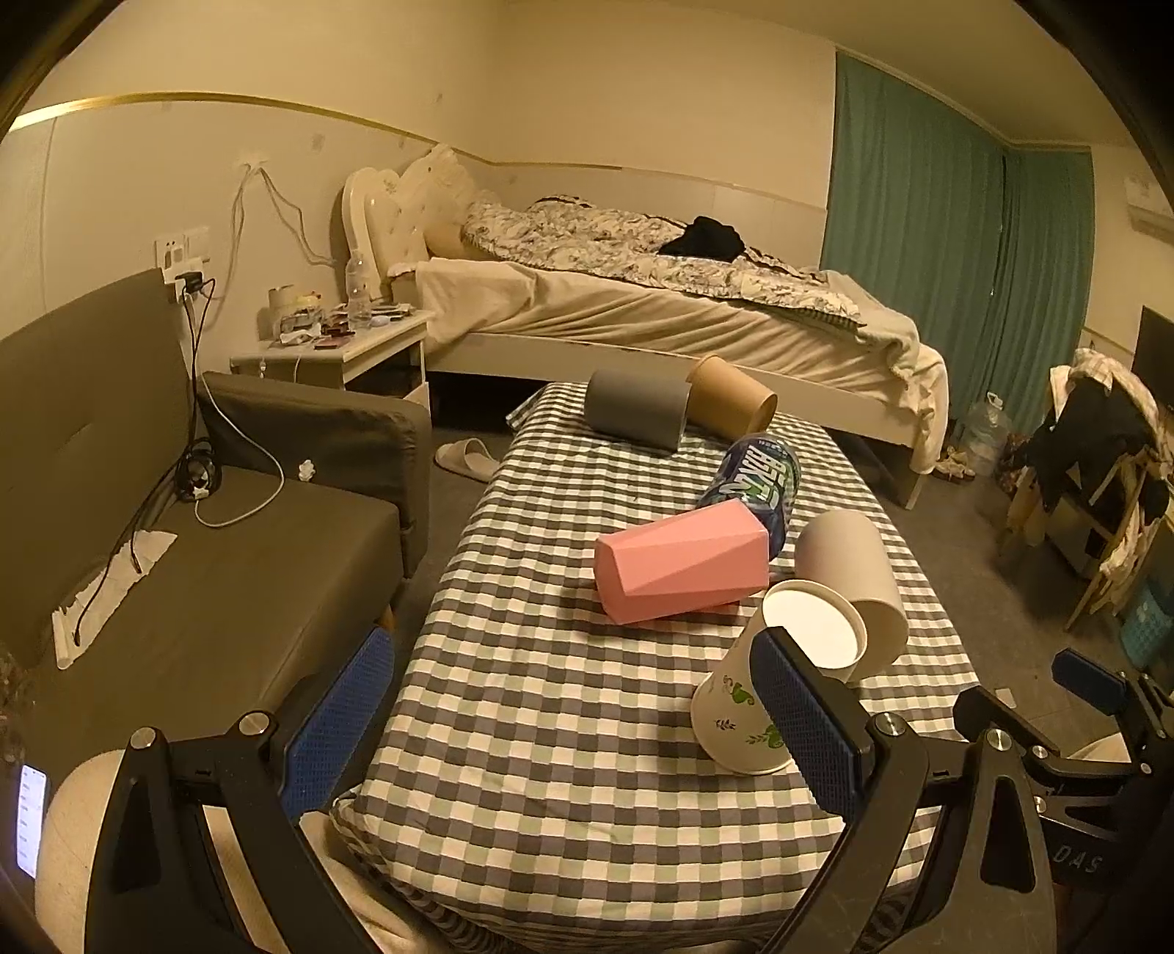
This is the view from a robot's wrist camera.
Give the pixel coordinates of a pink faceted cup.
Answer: (679,562)
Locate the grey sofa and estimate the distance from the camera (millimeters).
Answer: (221,588), 475 mm
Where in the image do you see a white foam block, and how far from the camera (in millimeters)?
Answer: This photo doesn't show any white foam block.
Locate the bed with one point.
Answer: (661,323)
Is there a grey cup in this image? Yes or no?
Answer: Yes
